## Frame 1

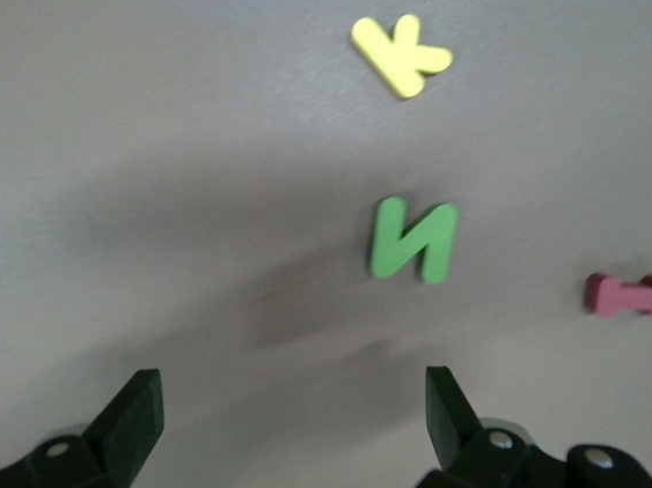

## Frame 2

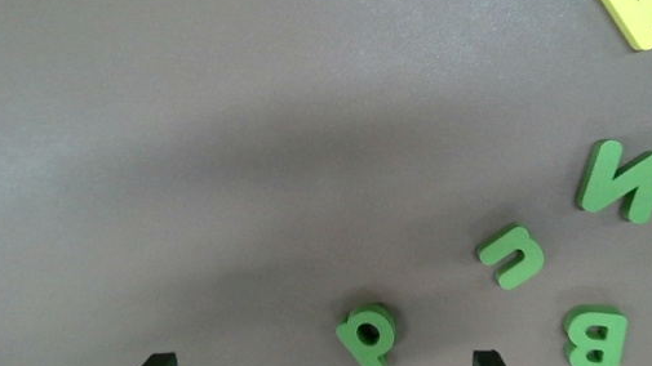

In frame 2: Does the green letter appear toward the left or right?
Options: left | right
right
